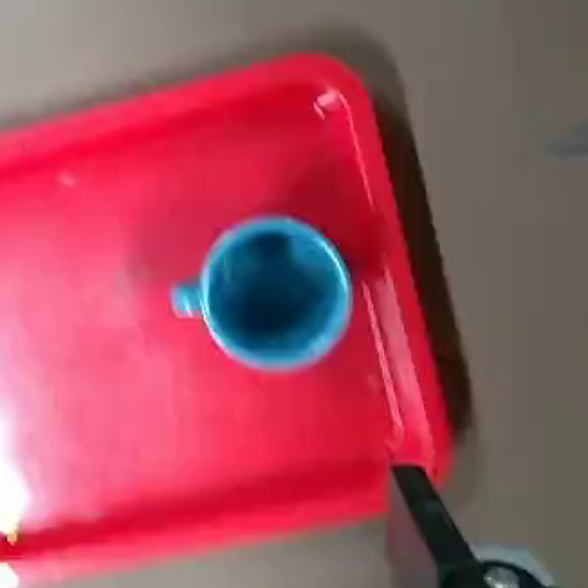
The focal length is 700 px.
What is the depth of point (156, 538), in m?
0.418
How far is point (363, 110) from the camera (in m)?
0.374
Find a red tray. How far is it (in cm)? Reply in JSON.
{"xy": [4, 267], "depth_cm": 43.3}
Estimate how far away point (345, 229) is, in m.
0.413
